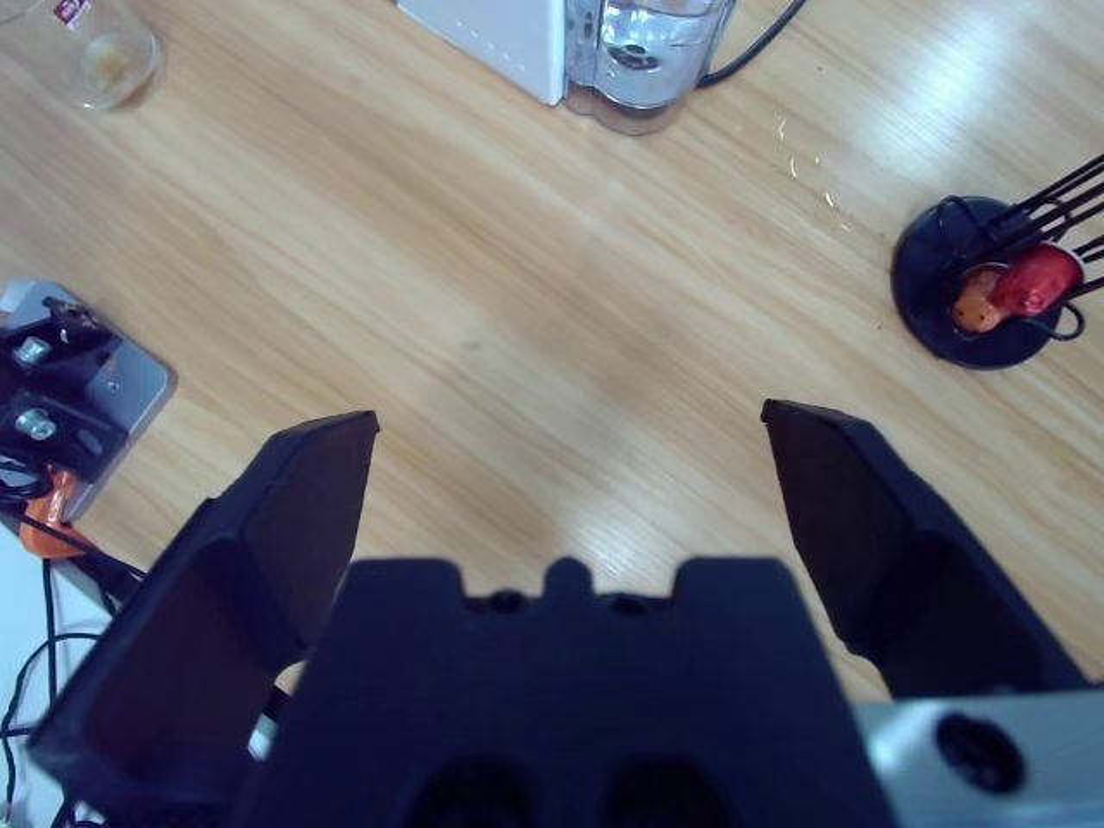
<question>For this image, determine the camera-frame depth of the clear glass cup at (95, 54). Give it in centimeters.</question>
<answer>32.2 centimetres</answer>
